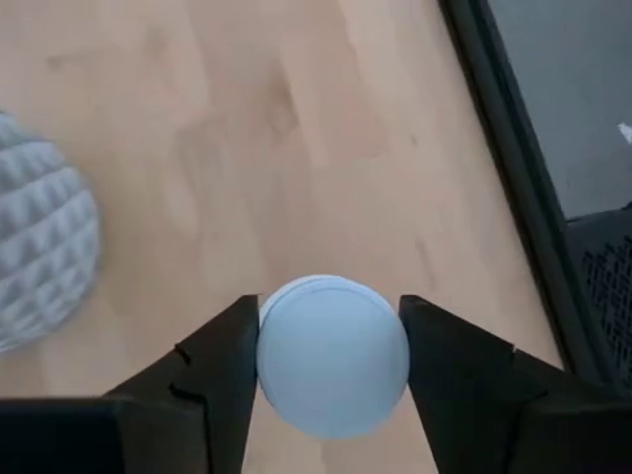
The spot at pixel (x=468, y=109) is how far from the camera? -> The spot at pixel (x=468, y=109) sits about 28.5 centimeters away.
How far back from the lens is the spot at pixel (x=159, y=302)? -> Roughly 24.7 centimeters.
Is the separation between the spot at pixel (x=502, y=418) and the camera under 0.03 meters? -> No.
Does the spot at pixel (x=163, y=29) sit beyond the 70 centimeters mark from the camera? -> No.
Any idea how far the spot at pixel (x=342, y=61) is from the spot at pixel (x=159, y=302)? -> The distance is about 18.9 centimeters.
